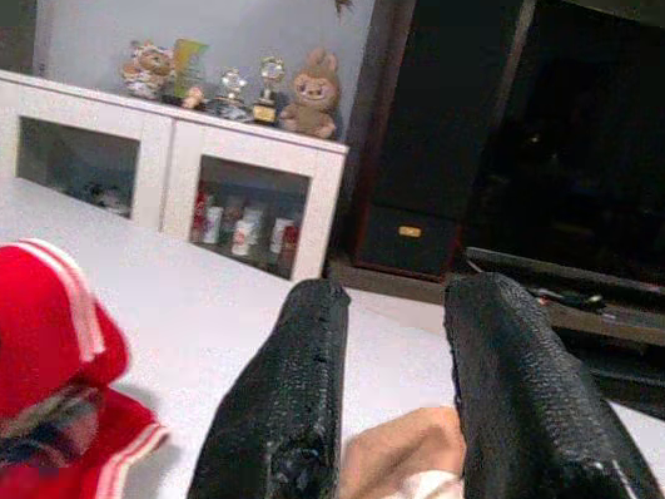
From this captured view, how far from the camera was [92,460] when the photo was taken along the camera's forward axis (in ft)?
0.922

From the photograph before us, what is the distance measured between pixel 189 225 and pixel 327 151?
0.341 meters

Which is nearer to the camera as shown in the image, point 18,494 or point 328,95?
point 18,494

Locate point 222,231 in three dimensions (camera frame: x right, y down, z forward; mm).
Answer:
(-254, -43, 1185)

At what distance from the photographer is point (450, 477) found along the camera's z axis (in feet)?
0.821

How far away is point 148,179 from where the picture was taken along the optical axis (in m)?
1.096

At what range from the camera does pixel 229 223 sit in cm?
117.6

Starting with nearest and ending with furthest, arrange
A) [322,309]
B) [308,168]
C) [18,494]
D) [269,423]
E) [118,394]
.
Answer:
1. [269,423]
2. [322,309]
3. [18,494]
4. [118,394]
5. [308,168]

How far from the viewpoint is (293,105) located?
133.8 centimetres

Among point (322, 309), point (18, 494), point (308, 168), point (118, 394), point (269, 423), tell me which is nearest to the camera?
point (269, 423)

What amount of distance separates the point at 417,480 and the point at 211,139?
0.946m

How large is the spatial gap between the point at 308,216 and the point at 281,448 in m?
1.069

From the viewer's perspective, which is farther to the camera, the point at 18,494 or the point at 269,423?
the point at 18,494

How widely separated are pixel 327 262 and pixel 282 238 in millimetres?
120

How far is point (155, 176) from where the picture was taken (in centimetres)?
109.4

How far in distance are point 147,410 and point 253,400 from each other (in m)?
0.311

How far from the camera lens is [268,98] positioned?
4.393ft

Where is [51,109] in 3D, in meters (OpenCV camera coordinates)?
(-0.568, -0.284, 1.051)

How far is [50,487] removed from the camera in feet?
0.821

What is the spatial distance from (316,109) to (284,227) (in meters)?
0.354

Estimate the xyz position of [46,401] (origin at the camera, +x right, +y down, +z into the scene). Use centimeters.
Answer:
(-15.4, 8.2, 28.3)

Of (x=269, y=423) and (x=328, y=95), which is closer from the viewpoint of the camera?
(x=269, y=423)

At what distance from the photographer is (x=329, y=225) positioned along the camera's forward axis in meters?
1.128
